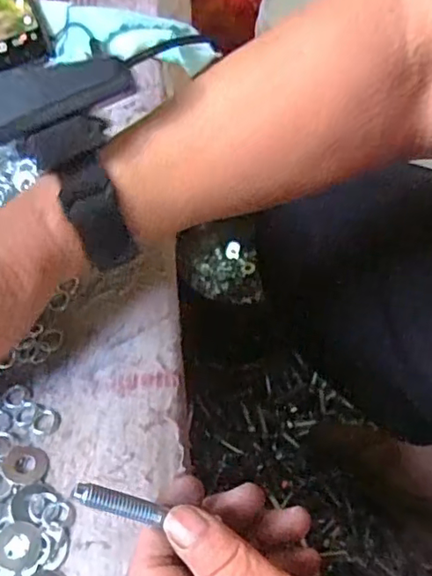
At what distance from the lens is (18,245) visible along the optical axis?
0.254m

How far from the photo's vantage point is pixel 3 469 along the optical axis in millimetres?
258

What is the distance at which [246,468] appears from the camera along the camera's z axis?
72.7 centimetres

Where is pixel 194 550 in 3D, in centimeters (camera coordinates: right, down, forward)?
(-0.8, 9.1, 18.5)

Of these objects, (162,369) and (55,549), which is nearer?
(55,549)

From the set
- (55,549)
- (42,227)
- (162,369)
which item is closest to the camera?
(55,549)

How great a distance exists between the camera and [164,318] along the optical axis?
0.308 meters

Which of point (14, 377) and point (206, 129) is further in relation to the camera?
point (14, 377)

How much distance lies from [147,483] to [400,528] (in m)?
0.458

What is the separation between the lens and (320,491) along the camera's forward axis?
2.223ft

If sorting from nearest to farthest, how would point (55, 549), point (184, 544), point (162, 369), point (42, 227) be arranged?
point (184, 544)
point (55, 549)
point (42, 227)
point (162, 369)

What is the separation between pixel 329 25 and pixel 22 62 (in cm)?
30.0

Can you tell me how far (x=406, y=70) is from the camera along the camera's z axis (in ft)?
0.845

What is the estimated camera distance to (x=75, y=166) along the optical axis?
0.258m

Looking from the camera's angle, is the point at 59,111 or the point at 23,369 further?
the point at 23,369

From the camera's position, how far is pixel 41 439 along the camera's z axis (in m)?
0.271

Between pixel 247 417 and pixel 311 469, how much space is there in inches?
5.29

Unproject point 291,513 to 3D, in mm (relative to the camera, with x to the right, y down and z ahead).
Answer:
(31, 91, 218)

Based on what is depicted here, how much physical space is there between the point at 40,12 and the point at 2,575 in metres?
0.429

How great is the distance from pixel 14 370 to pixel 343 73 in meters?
0.215

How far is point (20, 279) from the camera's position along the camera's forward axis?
0.832ft

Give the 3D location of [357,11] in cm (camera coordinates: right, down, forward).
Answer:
(5.7, -11.1, 25.3)

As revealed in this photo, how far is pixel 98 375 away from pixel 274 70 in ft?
0.540
